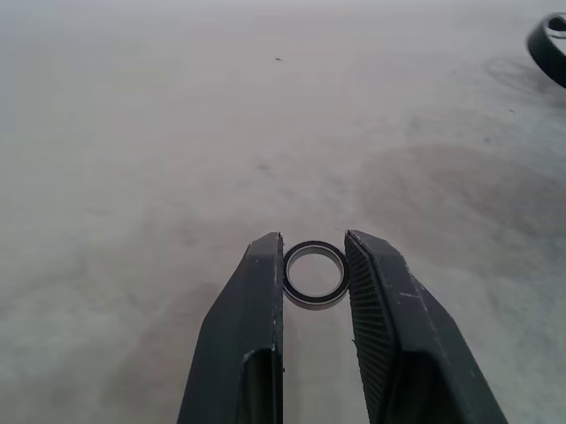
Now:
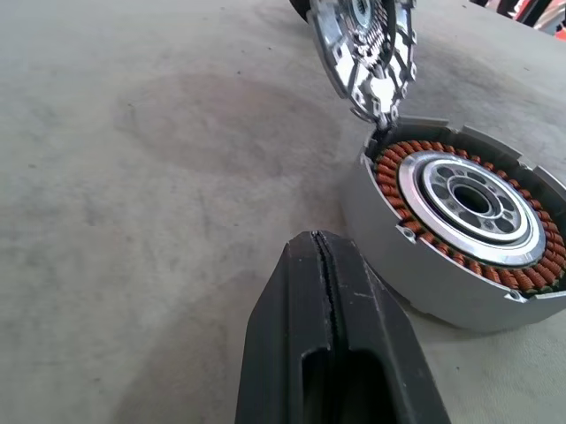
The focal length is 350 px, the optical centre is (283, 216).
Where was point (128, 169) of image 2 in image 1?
[409, 235]
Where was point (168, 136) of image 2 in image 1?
[435, 205]
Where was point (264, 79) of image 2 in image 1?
[513, 146]
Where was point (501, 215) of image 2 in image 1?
out of view
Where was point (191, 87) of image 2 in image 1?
[444, 155]
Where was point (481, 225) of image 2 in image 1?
out of view
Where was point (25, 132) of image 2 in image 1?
[325, 196]
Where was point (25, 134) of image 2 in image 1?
[325, 197]
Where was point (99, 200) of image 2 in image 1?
hidden
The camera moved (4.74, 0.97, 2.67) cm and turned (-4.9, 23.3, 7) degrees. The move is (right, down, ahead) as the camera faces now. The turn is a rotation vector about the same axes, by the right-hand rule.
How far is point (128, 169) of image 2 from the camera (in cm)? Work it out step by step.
Match in image 1: (409, 235)
Lens distortion: small
Corrected for the turn = (409, 235) rotated by (4.9, -23.3, -7) degrees = (261, 198)
Disparity in x = 261 - 128 = 133 px
Pixels from centre = 261 - 283 = -22 px
Depth = (focal length · move right - pixels from centre · move ahead) / disparity = (350 · 4.74 - (-22) · 2.67) / 133 = (1659 - (-58.74)) / 133 = 1717.74 / 133 = 12.9 cm
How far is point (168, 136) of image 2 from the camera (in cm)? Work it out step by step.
Match in image 1: (435, 205)
Lens distortion: small
Corrected for the turn = (435, 205) rotated by (4.9, -23.3, -7) degrees = (281, 168)
Disparity in x = 281 - 168 = 113 px
Pixels from centre = 281 - 283 = -2 px
Depth = (focal length · move right - pixels from centre · move ahead) / disparity = (350 · 4.74 - (-2) · 2.67) / 113 = (1659 - (-5.34)) / 113 = 1664.34 / 113 = 14.7 cm
